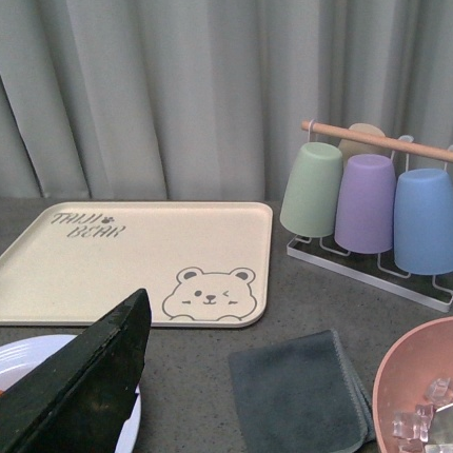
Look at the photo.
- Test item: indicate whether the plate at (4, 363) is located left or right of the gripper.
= left
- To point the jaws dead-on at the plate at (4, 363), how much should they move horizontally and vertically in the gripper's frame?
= Left 11.2 in, down 10.9 in
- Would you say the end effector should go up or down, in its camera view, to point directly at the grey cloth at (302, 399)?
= down
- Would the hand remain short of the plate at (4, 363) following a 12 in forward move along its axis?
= No
